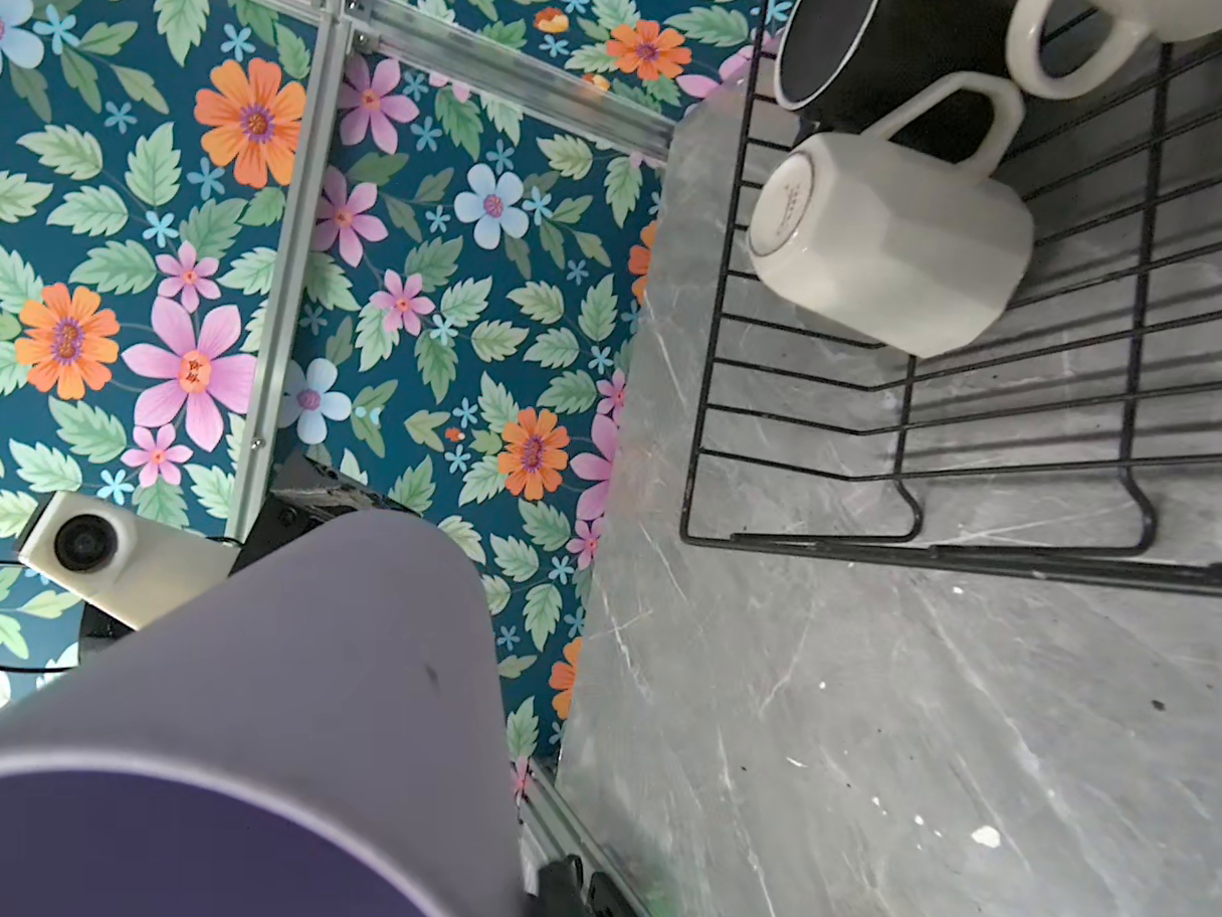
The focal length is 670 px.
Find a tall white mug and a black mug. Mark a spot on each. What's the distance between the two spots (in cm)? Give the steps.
Tall white mug: pixel (888, 239), depth ≈ 30.5 cm
Black mug: pixel (902, 17), depth ≈ 31.1 cm
Gap across the image ≈ 9.9 cm
Depth gap = 31.1 − 30.5 = 0.6 cm
Total distance = √(gap across the image² + depth gap²) = √(9.9² + 0.6²) = 9.9 cm
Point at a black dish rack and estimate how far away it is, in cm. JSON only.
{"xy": [1177, 432], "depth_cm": 27.4}
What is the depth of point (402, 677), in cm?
9.3
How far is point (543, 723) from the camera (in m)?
0.861
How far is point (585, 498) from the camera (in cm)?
85.8
